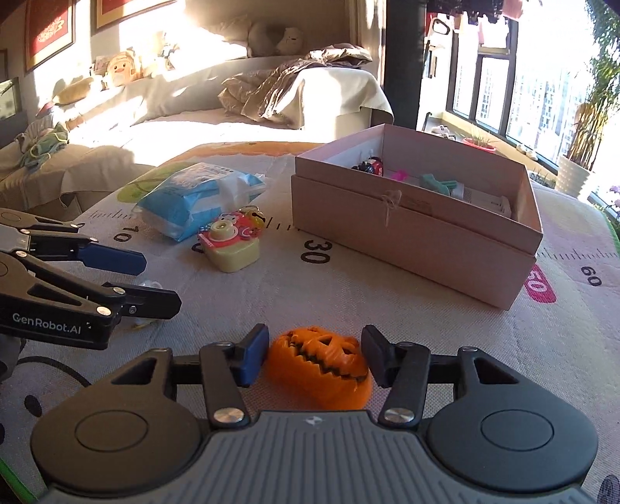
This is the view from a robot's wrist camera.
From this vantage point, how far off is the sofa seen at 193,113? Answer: It's 121.3 cm away.
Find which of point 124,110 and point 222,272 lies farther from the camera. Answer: My answer is point 124,110.
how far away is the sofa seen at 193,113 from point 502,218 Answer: ~146.8 cm
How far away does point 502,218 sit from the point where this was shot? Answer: Somewhere near 15.2 cm.
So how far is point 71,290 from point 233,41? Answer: Straight line: 166.0 cm.
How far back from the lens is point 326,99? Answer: 82.7 cm.
